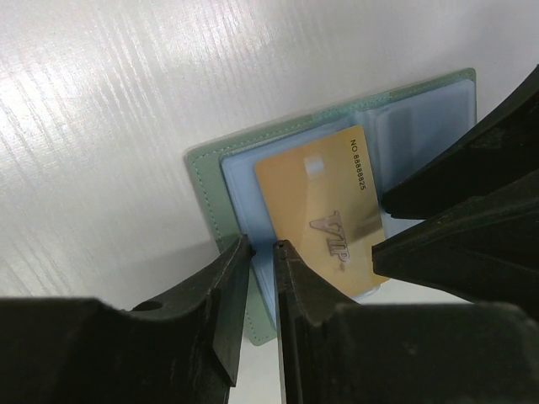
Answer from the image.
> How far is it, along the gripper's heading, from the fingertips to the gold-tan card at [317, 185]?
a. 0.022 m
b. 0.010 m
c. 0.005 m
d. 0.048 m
a
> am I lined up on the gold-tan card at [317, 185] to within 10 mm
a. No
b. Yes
a
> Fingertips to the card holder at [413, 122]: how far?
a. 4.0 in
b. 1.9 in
a
